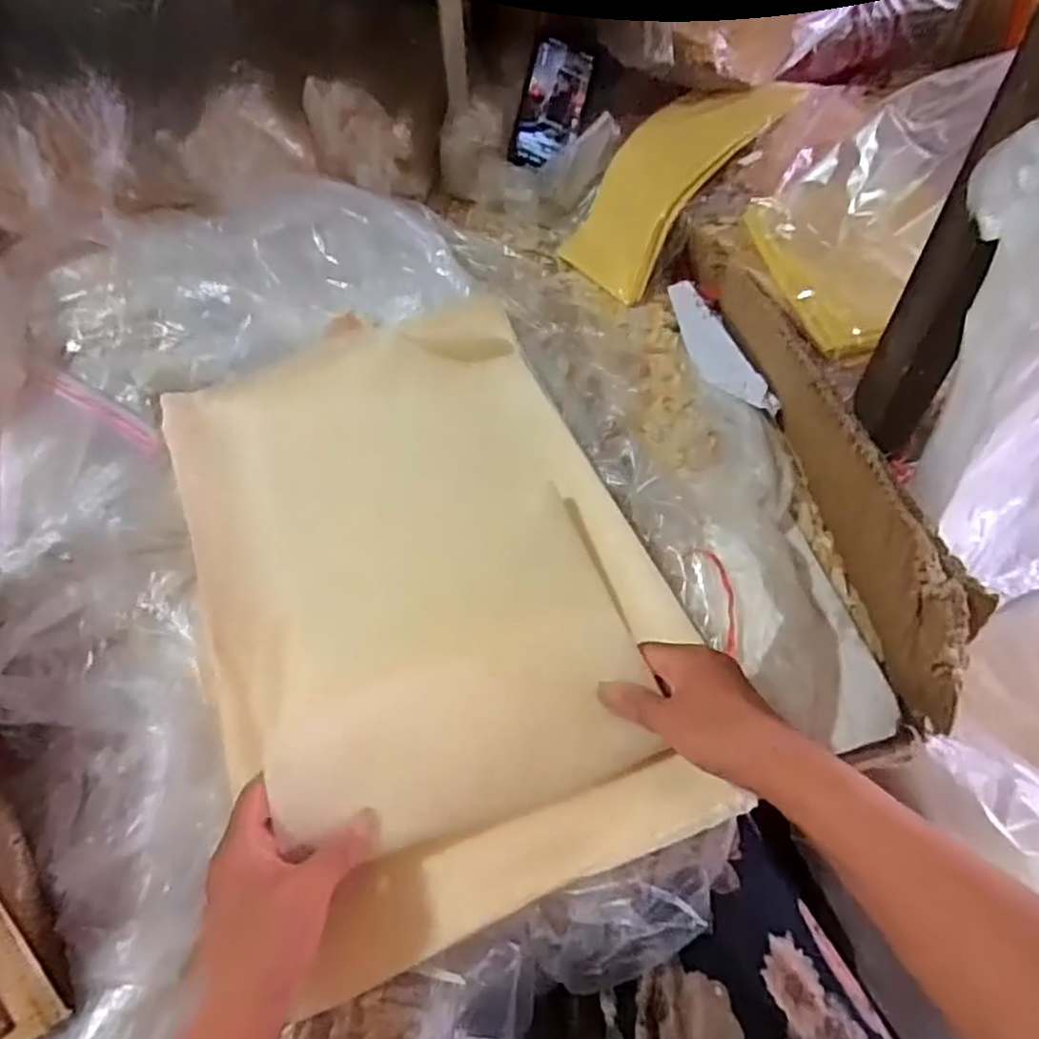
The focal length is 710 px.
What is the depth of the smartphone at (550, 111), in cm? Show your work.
Edges: (566, 44), (535, 168)
Real size across the line of sight ≈ 14.3 cm
Size in the image = √((566 - 535)² + (168 - 44)²) = 128 px
Depth = focal length × real size / size in the image = 710 × 14.3 / 128 = 79.3 cm
